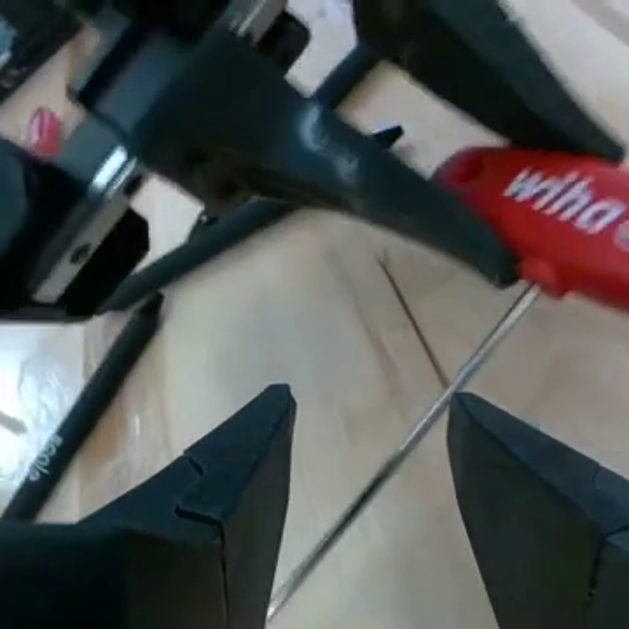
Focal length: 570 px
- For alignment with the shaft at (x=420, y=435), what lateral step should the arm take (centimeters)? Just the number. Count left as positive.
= -1.4
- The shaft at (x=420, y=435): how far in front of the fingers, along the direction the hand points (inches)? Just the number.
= 1.0
